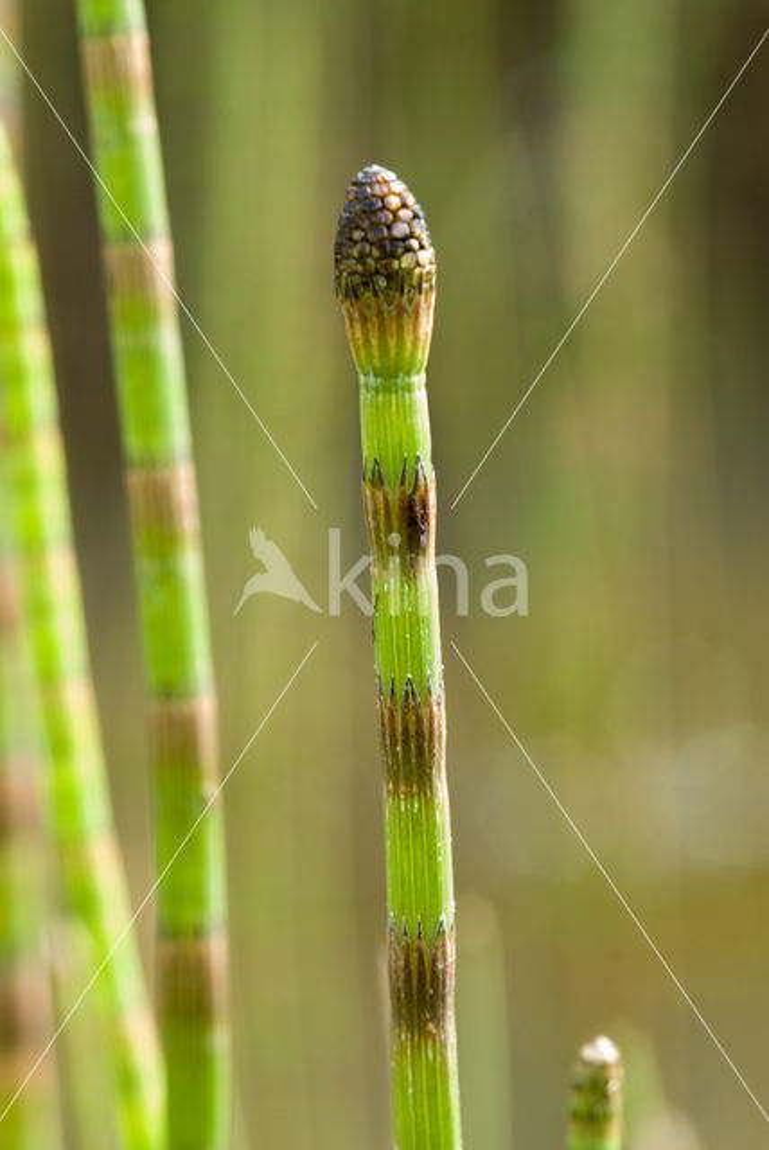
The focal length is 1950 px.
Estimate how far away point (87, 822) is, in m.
0.21
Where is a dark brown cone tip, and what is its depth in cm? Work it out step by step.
Location: (381, 239)
Endpoints: (376, 164), (385, 297)
Apparent span = √((385 - 376)² + (297 - 164)²) = 133 px
True span ≈ 1.0 cm
Distance = focal length · true span / apparent span = 1950 · 1.0 / 133 = 14.7 cm
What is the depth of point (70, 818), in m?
0.21
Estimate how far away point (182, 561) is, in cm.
18.3
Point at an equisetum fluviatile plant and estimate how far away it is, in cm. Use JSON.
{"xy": [597, 1098], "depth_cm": 16.3}
